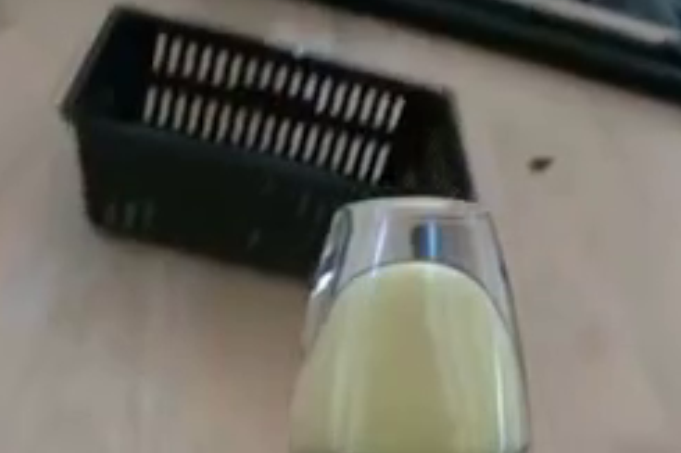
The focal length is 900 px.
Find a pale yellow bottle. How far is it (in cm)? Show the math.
Position in the image: (412, 357)
Opposite edges: (304, 350), (521, 350)
Size in pixels = 521 - 304 = 217 px
Real size ≈ 2.3 cm
Distance from the camera = focal length · real size / size in pixels = 900 · 2.3 / 217 = 9.5 cm
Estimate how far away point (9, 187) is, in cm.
36.2
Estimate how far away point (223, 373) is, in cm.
31.3
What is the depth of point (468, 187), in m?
0.34
